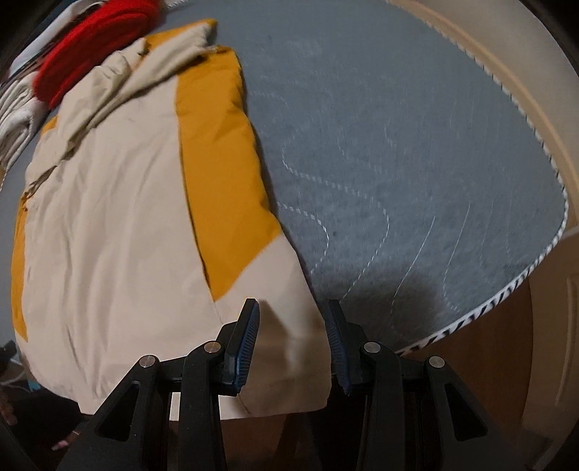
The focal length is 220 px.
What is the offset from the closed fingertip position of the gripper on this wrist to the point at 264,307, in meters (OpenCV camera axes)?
(-0.018, 0.001, 0.008)

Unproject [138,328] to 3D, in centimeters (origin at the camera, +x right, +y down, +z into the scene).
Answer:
(-12.5, 6.6, 14.5)

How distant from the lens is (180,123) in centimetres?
18.7

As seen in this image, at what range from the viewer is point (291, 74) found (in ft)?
0.712

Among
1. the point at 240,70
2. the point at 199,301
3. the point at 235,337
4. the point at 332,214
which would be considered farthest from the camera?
the point at 240,70

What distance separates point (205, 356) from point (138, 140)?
0.243 meters

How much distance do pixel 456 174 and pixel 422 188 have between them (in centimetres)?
5.5

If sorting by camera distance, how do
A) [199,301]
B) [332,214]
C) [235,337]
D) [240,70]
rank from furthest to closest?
[240,70], [332,214], [199,301], [235,337]

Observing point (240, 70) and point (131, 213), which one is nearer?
point (131, 213)

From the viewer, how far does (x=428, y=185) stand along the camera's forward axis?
0.574 feet

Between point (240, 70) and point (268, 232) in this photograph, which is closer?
point (268, 232)

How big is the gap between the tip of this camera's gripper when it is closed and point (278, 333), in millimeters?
19

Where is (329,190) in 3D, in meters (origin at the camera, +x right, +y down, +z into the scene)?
(0.032, -0.047, 0.178)

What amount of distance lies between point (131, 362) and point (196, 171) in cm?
17.6

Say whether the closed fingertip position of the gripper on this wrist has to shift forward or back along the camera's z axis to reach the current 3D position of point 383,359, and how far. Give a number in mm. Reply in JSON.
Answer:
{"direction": "back", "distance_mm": 59}

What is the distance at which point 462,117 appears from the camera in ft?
0.629

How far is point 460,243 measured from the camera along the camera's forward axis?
16.1cm

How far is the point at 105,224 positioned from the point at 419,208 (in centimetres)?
29.9

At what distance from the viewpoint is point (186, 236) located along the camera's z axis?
0.519ft

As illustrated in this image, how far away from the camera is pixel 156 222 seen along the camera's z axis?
164 millimetres

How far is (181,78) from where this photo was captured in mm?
216

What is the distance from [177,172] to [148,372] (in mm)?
166

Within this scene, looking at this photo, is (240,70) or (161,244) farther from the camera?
(240,70)

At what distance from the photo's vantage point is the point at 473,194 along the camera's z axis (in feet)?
0.558

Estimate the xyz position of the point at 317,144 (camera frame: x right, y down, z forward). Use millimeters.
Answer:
(24, -94, 189)

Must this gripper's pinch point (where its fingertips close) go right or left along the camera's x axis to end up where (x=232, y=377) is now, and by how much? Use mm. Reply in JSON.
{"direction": "left", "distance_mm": 21}

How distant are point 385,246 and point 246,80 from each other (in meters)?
0.251
